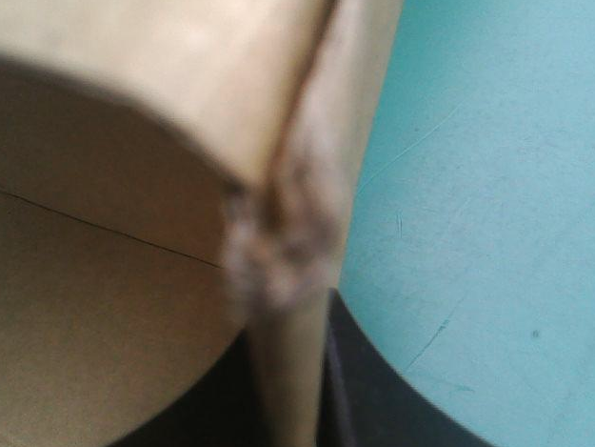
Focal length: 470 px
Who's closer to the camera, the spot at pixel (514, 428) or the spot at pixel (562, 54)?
The spot at pixel (514, 428)
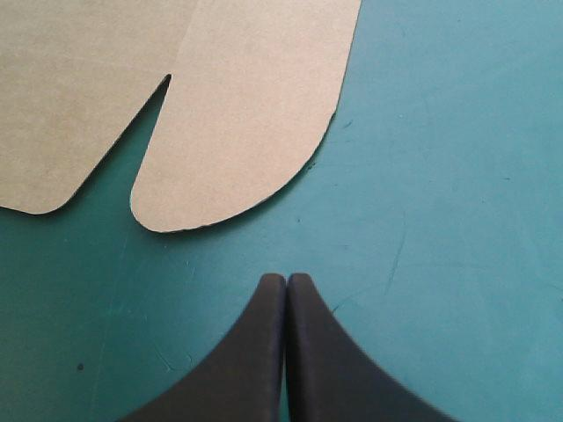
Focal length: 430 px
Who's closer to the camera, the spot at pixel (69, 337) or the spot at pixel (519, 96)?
The spot at pixel (69, 337)
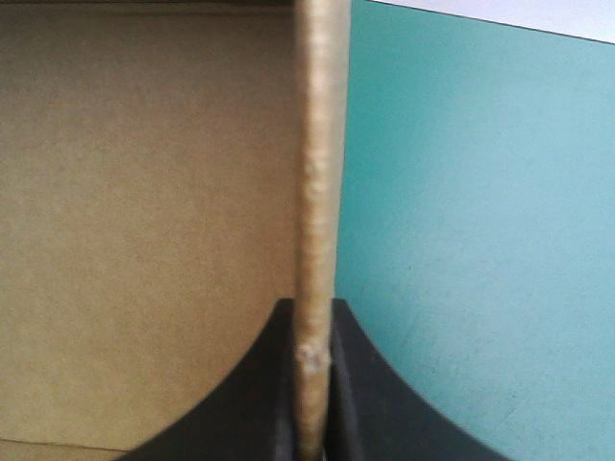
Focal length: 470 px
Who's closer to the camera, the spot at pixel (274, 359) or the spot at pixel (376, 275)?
The spot at pixel (274, 359)
